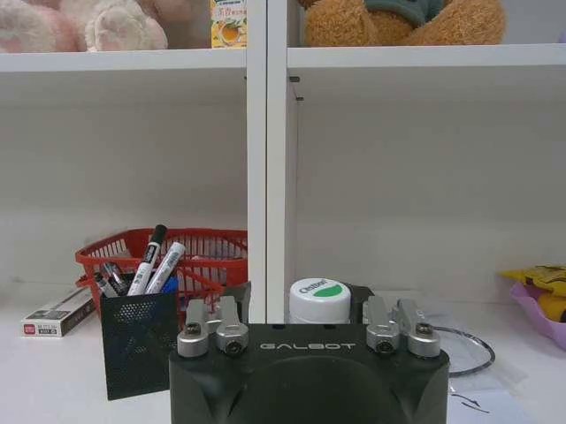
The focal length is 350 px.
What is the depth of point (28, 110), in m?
0.59
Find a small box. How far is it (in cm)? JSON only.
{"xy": [54, 314], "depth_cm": 47.9}
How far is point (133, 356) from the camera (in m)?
0.35
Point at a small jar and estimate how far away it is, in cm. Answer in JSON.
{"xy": [320, 298], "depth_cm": 17.1}
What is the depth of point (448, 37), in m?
0.34
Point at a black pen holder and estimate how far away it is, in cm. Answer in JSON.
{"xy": [137, 340], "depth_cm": 34.6}
